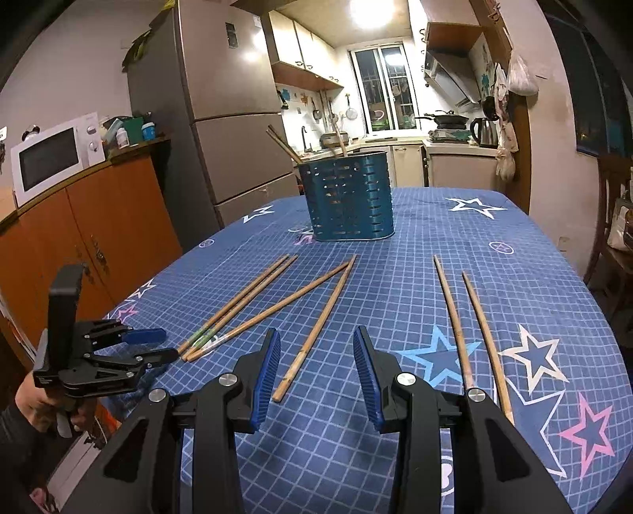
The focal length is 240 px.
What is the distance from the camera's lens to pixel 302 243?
0.442 metres

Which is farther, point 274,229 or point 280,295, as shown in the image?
point 274,229

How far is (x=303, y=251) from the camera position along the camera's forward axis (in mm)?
408

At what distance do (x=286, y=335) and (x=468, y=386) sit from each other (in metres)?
0.173

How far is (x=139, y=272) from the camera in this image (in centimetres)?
79.1

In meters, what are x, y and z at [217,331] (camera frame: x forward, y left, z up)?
(0.261, 0.114, -0.072)

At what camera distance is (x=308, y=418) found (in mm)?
152

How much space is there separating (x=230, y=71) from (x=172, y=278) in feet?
3.073

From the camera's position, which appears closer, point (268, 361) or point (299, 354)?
point (268, 361)

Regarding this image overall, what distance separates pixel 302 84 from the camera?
2179 mm

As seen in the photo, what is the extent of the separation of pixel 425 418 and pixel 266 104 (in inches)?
50.98

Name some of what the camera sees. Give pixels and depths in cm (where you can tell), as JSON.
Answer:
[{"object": "single chopstick", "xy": [317, 328], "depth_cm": 23.1}, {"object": "holder", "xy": [348, 198], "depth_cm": 36.9}, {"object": "orange cabinet", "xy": [91, 237]}, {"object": "microwave", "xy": [52, 158]}, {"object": "fridge", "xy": [234, 131], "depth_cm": 85.6}]

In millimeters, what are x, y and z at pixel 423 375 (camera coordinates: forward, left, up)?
(163, -83, -82)

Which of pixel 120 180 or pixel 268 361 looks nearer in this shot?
pixel 268 361

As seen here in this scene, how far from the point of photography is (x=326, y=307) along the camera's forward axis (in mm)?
258

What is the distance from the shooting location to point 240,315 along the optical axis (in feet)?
0.928

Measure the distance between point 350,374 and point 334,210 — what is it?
27.4 centimetres

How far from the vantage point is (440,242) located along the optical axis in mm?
338
